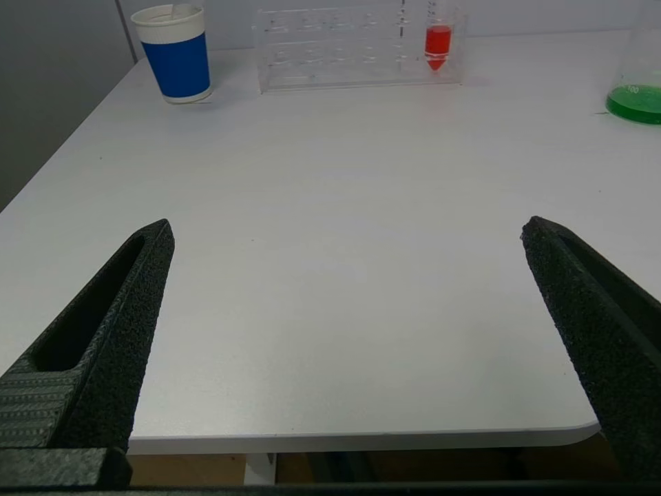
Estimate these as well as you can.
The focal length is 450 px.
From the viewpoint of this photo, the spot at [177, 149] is 44.0cm away.
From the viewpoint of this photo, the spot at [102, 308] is 8.9cm away.
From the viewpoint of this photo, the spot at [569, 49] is 58.8cm away.
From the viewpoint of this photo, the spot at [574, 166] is 38.5cm away.
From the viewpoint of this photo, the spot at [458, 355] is 25.0cm away.
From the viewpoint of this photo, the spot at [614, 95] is 44.9cm away.
